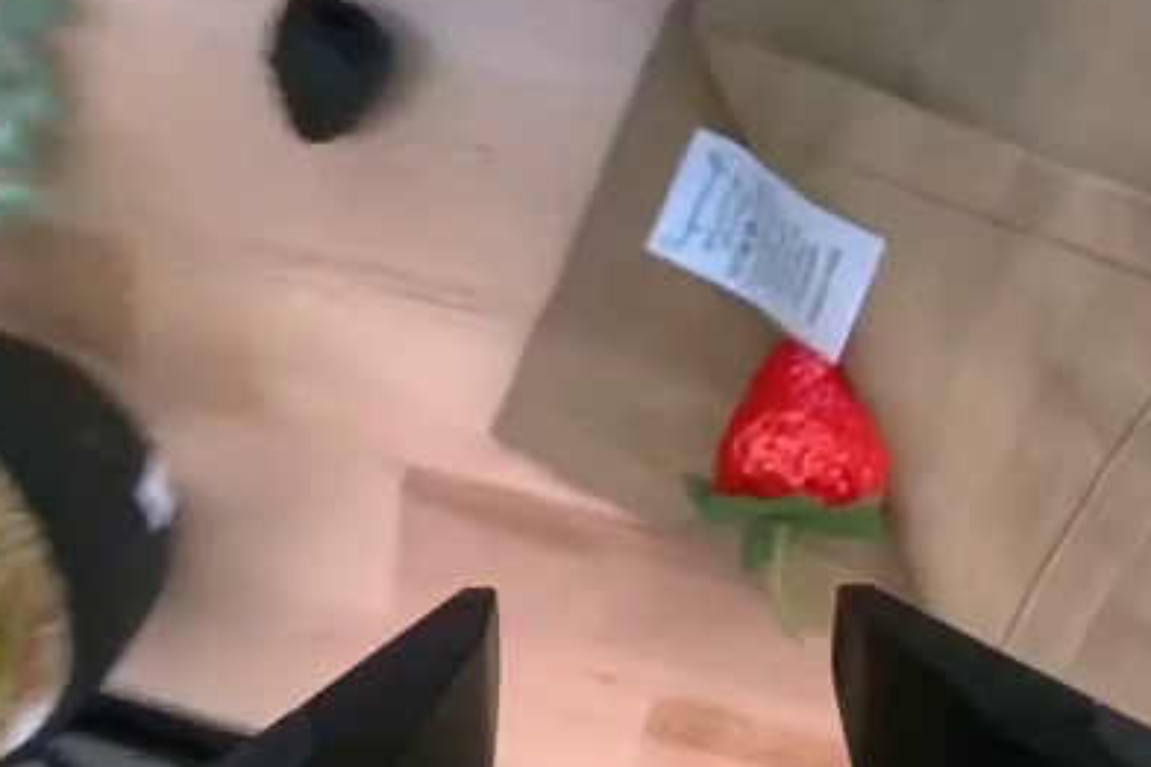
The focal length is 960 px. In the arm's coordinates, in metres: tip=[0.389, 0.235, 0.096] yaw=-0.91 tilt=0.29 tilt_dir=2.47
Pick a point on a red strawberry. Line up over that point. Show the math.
Red strawberry: pixel (800, 462)
Where the gripper would land: (764, 391)
Offset right in the image ≈ 0.008 m
Offset up in the image ≈ -0.013 m
Image right, in the arm's axes = (cos(yaw), sin(yaw)) = (cos(-0.91), sin(-0.91)) = (0.614, -0.790)
Image up, in the arm's axes = (-sin(yaw), cos(yaw)) = (0.790, 0.614)
Move = offset right · image right + offset up · image up = 0.008 · (0.614, -0.790) + (-0.013) · (0.790, 0.614) = (-0.005, -0.014) m
Goal = tip + move = (0.389, 0.235) + (-0.005, -0.014) = (0.384, 0.221) m
Distance to move = √((-0.005)² + (-0.014)²) = 0.015 m
Lined up before the move (within 0.02 m)? 0.015 < 0.02, so yes
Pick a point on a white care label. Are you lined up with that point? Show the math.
White care label: pixel (741, 230)
Where the gripper would land: (764, 391)
Offset right in the image ≈ -0.008 m
Offset up in the image ≈ 0.027 m
Image right, in the arm's axes = (cos(yaw), sin(yaw)) = (cos(-0.91), sin(-0.91)) = (0.614, -0.790)
Image up, in the arm's axes = (-sin(yaw), cos(yaw)) = (0.790, 0.614)
Move = offset right · image right + offset up · image up = -0.008 · (0.614, -0.790) + 0.027 · (0.790, 0.614) = (0.016, 0.023) m
Goal = tip + move = (0.389, 0.235) + (0.016, 0.023) = (0.405, 0.258) m
Distance to move = √(0.016² + 0.023²) = 0.028 m
Lined up (within 0.02 m)? 0.028 ≥ 0.02, so no
